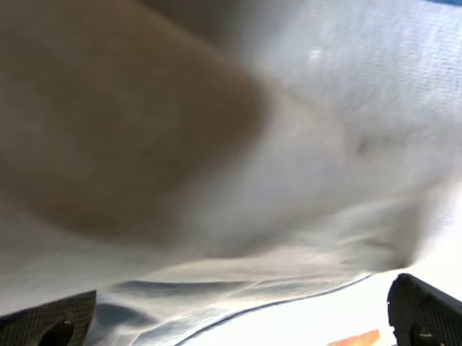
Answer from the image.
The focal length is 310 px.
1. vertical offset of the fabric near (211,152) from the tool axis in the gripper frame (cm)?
Around 4.5 cm up, I think.
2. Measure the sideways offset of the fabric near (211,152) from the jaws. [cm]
Probably 0.7 cm to the left.
